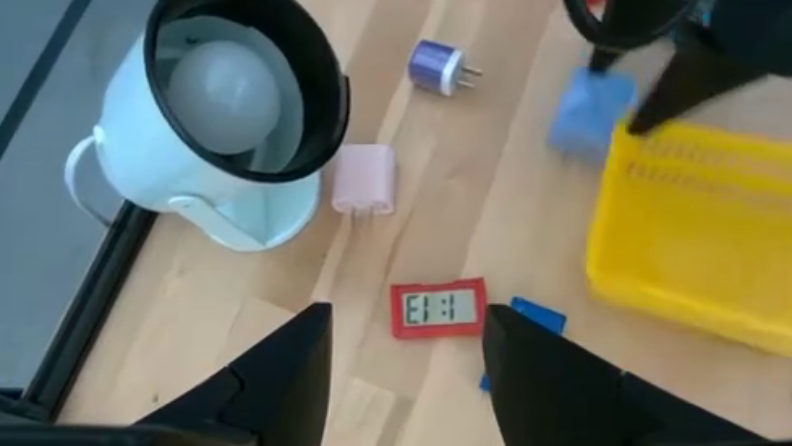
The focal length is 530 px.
Query: Would swinging the camera right bring the yellow tray at pixel (729, 245) closer to the middle of the image?
Result: yes
Query: Does moving the blue block at pixel (600, 98) to the image centre require decreasing its x-coordinate?
Result: yes
Query: Is a left pan the correct fix for the yellow tray at pixel (729, 245) being off-centre?
Result: no
